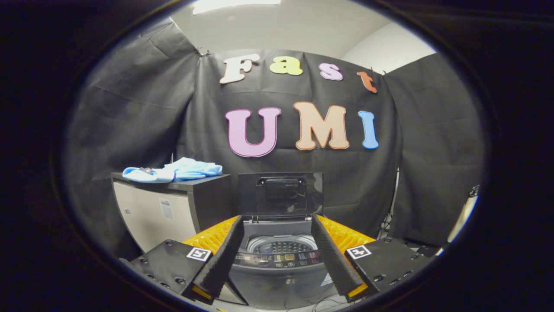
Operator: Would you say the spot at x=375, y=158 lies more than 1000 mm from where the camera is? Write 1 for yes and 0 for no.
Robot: 0
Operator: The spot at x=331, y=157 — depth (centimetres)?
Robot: 74.3 cm
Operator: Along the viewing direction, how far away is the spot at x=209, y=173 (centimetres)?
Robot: 41.7 cm
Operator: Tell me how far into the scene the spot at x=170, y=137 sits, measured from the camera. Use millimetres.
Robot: 597 mm
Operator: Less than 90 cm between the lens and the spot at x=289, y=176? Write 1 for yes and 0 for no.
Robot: 1
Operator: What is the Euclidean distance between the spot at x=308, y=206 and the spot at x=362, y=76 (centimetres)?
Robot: 120.1 cm
